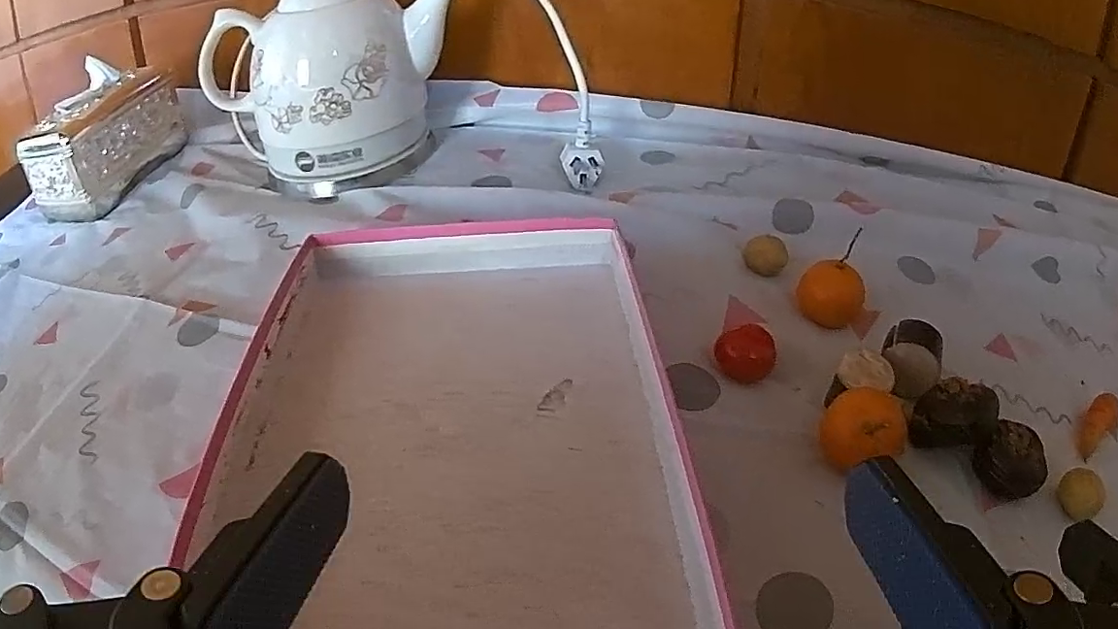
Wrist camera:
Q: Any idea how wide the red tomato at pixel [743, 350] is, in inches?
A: 1.2 inches
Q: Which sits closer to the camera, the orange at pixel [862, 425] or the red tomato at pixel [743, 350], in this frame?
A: the orange
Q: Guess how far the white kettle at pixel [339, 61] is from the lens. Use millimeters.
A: 386 millimeters
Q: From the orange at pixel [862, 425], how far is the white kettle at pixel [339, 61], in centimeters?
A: 40.4 centimeters
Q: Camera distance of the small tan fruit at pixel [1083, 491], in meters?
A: 0.204 meters
